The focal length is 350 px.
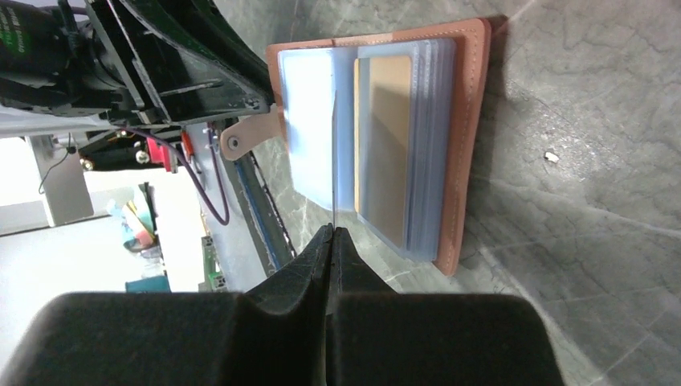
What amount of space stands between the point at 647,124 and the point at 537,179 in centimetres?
3.5

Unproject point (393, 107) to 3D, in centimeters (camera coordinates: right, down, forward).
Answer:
(2.1, -3.7, 15.3)

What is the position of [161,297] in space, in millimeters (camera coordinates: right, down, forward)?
(-18, 10, 33)

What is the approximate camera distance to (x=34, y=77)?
9.84 inches

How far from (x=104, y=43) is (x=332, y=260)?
230mm

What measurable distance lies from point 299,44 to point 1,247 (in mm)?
3652

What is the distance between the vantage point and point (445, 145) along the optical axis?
5.56 inches

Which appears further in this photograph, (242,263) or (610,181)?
(242,263)

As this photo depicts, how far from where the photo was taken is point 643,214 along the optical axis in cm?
9.7

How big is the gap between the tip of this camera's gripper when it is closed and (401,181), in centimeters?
3.9

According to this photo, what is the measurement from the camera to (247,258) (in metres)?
0.554

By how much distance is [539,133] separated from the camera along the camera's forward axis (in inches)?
4.65

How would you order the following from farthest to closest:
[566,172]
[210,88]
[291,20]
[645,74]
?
[291,20] → [210,88] → [566,172] → [645,74]

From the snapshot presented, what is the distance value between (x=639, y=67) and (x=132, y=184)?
379.9cm

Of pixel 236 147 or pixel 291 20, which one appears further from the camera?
pixel 291 20

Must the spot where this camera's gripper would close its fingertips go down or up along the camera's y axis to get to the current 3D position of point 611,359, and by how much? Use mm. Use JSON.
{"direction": "down", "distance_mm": 35}

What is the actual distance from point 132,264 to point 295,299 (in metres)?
3.312

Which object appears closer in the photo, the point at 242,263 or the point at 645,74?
the point at 645,74

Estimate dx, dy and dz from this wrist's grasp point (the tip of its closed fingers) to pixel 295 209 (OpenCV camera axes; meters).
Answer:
(-0.044, -0.001, 0.187)

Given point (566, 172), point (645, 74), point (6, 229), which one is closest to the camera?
point (645, 74)

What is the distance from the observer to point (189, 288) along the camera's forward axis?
250.8 centimetres

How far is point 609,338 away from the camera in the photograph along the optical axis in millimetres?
110

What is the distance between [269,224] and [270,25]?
0.221m

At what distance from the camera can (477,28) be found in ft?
0.403

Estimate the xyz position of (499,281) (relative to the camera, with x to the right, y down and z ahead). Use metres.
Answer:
(0.063, 0.037, 0.144)

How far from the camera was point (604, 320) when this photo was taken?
111 millimetres

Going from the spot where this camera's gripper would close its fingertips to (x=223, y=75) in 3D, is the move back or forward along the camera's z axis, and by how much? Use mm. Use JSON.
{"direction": "forward", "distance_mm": 82}
